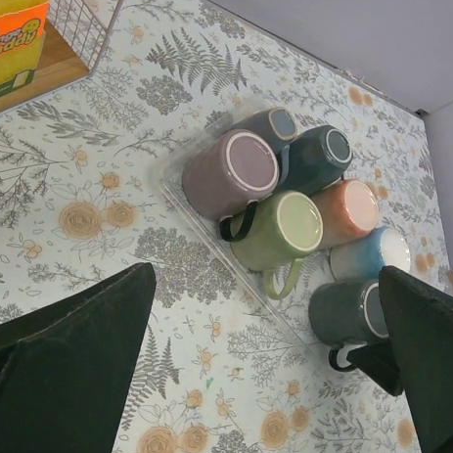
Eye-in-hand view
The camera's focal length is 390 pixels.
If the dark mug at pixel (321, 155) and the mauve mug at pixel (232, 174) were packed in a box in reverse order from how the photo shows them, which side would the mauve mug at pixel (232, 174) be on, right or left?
right
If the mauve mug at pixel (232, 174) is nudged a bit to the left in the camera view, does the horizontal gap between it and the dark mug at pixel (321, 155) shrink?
no
